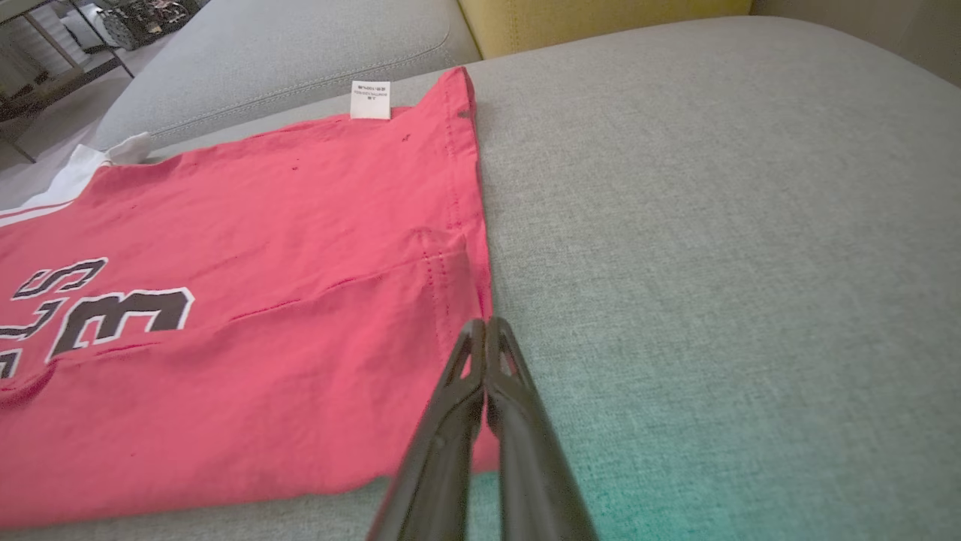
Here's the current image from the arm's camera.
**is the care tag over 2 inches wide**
no

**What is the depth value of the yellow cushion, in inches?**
15.7 inches

